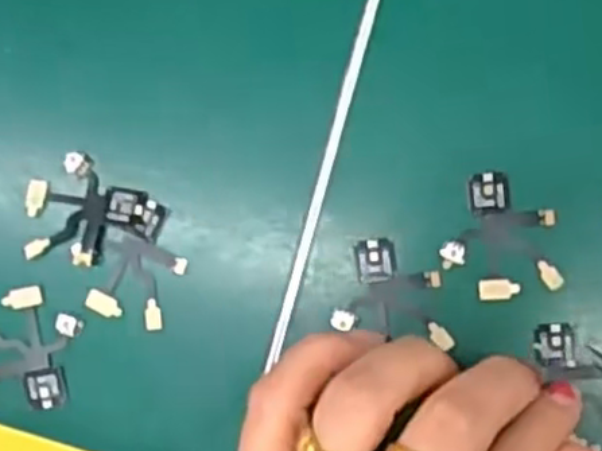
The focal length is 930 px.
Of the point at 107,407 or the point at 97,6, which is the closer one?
the point at 107,407

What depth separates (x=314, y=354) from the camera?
0.762 ft

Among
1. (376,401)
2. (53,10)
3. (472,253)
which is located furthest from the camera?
(53,10)

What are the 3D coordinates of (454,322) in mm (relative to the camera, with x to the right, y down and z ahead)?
(43, 27, 258)

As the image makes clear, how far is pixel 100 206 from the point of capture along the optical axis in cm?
27.4

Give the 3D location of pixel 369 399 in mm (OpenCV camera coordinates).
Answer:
(16, 40, 214)

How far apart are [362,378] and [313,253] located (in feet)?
0.186

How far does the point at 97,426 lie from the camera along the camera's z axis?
0.884ft

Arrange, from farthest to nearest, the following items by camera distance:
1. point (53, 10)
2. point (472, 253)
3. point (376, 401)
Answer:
point (53, 10)
point (472, 253)
point (376, 401)

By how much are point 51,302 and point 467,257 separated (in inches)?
4.79

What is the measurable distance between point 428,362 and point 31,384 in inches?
4.65

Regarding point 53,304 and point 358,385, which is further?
point 53,304

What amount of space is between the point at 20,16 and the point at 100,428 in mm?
390

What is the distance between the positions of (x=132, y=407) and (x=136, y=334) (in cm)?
2.1

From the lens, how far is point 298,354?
233 millimetres

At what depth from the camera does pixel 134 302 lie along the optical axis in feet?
0.890

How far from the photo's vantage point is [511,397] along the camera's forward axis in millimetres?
228

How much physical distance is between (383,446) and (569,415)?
0.055m

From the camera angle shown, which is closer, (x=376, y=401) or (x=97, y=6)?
(x=376, y=401)

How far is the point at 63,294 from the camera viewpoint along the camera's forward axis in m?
0.274

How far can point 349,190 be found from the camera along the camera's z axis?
266 mm

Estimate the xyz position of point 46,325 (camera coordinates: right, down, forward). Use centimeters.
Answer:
(-7.5, 2.9, 27.4)

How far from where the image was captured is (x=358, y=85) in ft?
0.877
